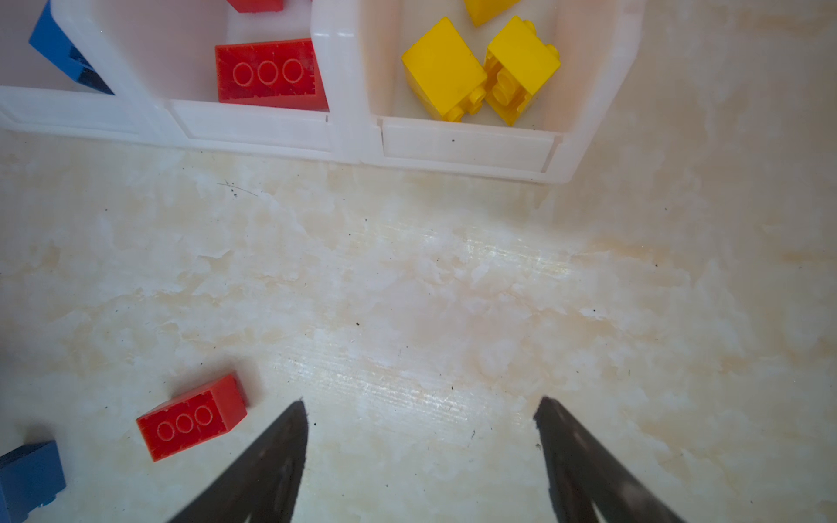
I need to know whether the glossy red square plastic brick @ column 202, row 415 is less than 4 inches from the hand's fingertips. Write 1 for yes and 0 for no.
0

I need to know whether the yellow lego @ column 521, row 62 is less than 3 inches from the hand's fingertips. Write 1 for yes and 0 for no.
0

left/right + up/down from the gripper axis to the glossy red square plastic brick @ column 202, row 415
left 6.0 inches / down 4.0 inches

